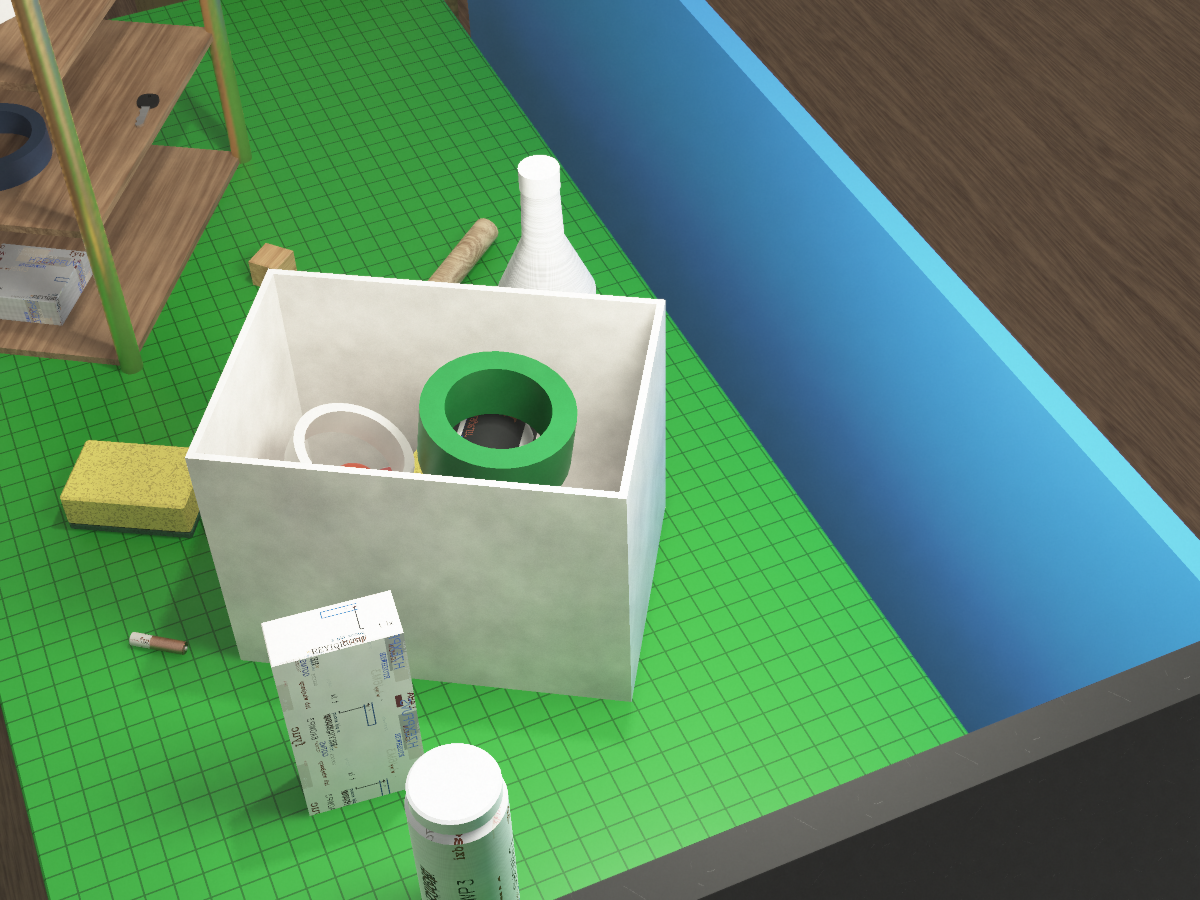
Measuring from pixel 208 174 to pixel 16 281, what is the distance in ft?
0.79

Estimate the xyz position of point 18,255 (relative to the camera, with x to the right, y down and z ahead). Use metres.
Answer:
(-0.539, -0.180, 1.643)

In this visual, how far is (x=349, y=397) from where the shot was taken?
1407 mm

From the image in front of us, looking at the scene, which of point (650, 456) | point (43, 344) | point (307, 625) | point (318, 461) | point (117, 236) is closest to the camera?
point (307, 625)

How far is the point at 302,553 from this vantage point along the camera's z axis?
1.25m

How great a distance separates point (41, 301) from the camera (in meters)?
1.60

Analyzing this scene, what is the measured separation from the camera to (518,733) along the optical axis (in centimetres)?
129.3

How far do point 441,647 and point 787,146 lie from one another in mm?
495

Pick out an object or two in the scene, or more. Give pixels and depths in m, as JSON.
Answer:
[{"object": "box", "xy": [41, 283], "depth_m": 1.614}]

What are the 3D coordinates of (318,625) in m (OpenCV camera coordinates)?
(-0.182, 0.114, 1.148)

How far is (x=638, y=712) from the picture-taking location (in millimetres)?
1303

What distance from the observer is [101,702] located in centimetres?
132.3

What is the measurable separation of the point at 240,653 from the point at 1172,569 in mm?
677

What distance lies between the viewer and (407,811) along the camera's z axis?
109.4 centimetres

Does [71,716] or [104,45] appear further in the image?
[104,45]

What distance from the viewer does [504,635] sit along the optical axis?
1.28 metres

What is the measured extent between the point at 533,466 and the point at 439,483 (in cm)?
7.6
